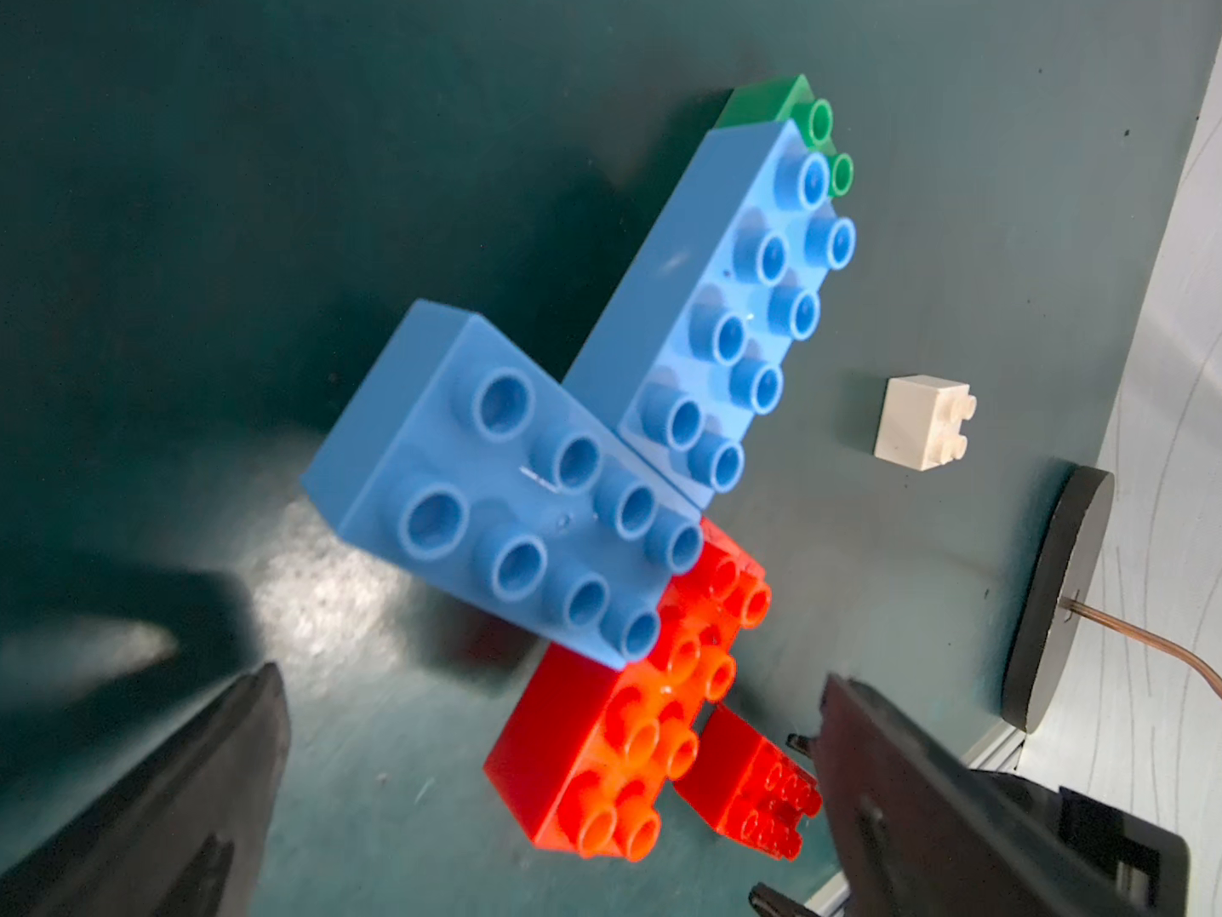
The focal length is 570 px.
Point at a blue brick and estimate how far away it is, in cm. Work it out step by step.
Location: (469, 475)
Endpoints: (456, 595), (576, 403)
Apparent size = √((576 − 456)² + (595 − 403)²) = 226 px
Actual size ≈ 2.9 cm
Depth = focal length × actual size / apparent size = 570 × 2.9 / 226 = 7.3 cm
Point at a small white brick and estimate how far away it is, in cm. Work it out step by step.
Location: (928, 404)
Endpoints: (916, 469), (935, 378)
Apparent size = √((935 − 916)² + (469 − 378)²) = 93 px
Actual size ≈ 3.4 cm
Depth = focal length × actual size / apparent size = 570 × 3.4 / 93 = 20.8 cm
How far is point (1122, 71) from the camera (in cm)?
33.4
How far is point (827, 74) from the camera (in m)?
0.166
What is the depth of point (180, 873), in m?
0.074
